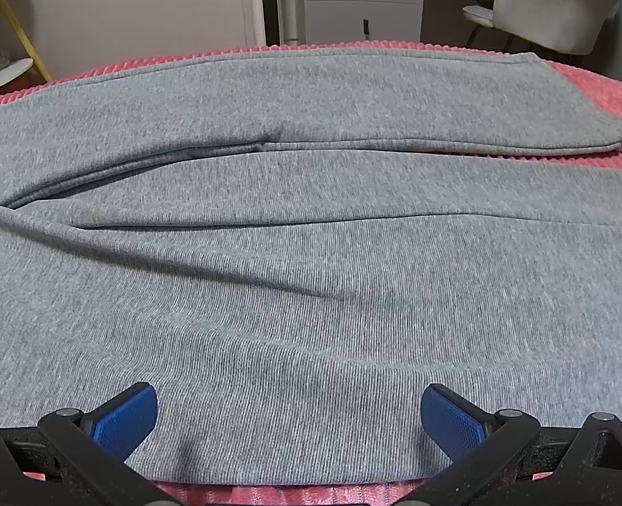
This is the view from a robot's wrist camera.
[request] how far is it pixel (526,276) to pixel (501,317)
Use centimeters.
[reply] 3.5
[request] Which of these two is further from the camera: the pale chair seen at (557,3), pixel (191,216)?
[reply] pale chair seen at (557,3)
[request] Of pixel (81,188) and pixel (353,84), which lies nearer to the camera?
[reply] pixel (81,188)
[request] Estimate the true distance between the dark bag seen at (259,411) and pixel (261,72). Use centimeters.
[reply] Not in view
